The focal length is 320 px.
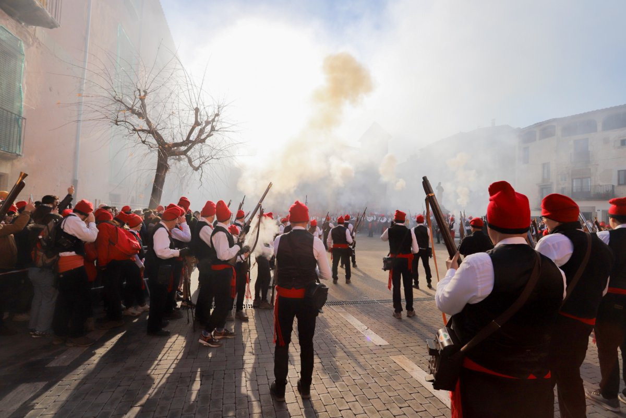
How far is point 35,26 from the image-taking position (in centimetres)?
988

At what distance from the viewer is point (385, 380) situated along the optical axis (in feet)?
13.0

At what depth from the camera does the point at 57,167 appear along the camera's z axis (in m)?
11.8

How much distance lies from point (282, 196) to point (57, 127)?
2893 cm

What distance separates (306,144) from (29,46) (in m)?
25.1

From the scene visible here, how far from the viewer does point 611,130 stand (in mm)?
30719

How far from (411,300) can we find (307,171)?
35.8 m

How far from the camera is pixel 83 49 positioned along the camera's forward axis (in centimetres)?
1308

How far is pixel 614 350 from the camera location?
138 inches

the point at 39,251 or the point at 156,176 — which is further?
the point at 156,176

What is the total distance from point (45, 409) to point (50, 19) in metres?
11.4

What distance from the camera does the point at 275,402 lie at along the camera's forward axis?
3.49 meters

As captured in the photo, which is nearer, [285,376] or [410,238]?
[285,376]

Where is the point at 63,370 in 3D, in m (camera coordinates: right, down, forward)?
(-3.11, 2.01, 4.04)

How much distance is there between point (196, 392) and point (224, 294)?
152 cm

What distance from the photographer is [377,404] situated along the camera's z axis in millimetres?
3447

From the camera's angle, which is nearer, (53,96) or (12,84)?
(12,84)

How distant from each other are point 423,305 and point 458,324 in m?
5.92

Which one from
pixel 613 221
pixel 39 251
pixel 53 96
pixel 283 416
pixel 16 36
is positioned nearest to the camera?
pixel 283 416

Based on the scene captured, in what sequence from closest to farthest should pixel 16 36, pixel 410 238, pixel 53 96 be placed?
pixel 410 238 → pixel 16 36 → pixel 53 96

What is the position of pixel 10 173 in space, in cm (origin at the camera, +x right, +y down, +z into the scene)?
(-871, -101, 934)

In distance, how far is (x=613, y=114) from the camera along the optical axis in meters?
31.0

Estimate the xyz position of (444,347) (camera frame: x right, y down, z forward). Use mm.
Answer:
(825, 867, 2037)
